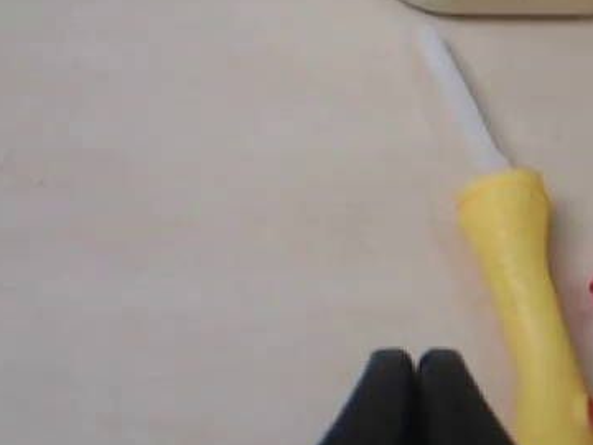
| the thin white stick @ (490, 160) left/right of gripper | right |
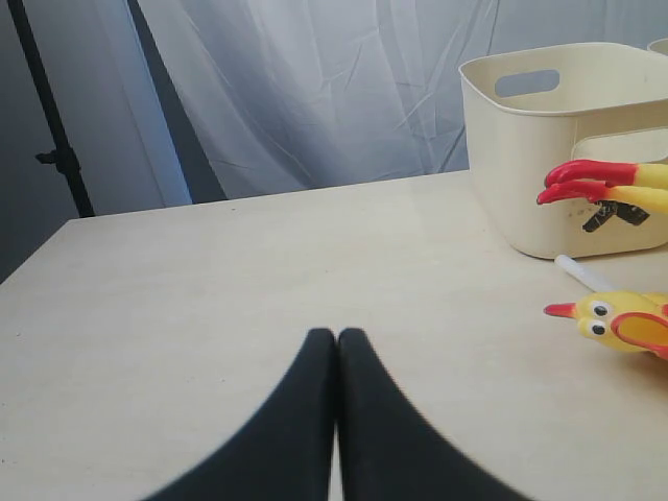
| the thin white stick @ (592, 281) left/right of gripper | right |
